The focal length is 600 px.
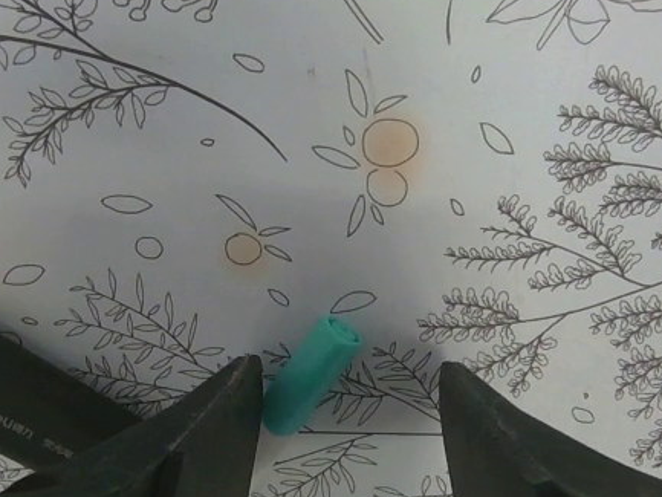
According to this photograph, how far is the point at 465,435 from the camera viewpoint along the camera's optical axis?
10.8 cm

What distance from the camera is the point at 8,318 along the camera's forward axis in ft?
0.492

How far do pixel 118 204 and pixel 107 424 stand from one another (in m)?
0.053

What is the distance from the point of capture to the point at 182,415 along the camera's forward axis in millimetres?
102

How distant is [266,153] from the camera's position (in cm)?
13.9

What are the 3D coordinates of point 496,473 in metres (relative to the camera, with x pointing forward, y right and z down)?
(0.085, 0.024, 0.033)

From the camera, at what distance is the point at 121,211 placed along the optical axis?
0.469 ft

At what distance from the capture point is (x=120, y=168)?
141 mm

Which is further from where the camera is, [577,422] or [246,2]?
[577,422]

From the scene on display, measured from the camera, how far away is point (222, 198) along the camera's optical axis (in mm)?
142

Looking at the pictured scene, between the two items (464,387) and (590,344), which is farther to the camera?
(590,344)

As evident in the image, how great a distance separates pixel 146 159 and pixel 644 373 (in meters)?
0.135

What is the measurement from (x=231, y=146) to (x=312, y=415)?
71 mm

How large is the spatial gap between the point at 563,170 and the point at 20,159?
0.408 ft

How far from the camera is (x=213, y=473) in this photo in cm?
9.7

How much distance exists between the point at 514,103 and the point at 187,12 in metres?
0.074

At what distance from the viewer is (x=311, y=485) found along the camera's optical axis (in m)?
0.160

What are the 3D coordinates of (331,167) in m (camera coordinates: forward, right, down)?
(0.140, 0.000, -0.018)

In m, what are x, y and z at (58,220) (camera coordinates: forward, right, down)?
(0.144, -0.064, -0.006)

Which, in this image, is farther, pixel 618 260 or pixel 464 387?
pixel 618 260

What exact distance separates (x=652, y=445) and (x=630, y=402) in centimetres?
1.5
